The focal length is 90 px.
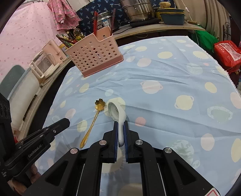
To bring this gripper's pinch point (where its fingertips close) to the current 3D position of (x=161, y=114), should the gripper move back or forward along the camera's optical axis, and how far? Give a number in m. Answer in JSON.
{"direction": "forward", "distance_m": 0.024}

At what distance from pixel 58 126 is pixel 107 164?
0.11m

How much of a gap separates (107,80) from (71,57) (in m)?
0.18

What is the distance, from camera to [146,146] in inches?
2.88

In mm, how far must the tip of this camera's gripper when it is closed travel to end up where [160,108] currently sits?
81

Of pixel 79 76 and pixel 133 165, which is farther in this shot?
pixel 79 76

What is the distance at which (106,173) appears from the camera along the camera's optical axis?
123mm

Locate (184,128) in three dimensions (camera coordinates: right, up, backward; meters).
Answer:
(0.102, -0.044, -0.121)

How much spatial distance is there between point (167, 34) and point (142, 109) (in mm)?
726

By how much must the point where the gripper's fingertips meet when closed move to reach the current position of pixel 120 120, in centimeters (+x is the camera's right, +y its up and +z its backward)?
(-0.1, 1.1, 0.6)

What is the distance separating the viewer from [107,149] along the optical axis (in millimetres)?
74

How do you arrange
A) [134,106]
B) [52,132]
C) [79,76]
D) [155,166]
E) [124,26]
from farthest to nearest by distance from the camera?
[124,26] → [79,76] → [134,106] → [52,132] → [155,166]

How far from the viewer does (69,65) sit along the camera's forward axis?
23.85 inches

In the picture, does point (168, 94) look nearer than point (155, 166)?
No

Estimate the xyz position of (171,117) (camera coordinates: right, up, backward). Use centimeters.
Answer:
(8.6, -2.8, -14.2)

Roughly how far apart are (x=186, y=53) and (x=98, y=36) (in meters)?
0.33

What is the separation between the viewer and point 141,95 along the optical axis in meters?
0.20

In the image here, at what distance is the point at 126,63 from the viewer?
11.89 inches

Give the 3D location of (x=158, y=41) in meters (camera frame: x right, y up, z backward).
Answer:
(0.176, 0.279, -0.343)

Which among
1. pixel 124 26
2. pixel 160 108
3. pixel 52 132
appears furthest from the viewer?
pixel 124 26

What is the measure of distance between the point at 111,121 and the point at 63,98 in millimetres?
271

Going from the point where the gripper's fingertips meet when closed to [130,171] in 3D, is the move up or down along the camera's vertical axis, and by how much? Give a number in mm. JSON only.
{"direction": "down", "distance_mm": 71}

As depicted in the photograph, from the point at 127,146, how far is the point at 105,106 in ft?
0.49

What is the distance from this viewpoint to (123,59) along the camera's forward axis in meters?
0.33

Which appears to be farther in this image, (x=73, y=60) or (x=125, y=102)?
(x=73, y=60)

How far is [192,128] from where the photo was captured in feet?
0.38

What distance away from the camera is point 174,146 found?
0.369 feet
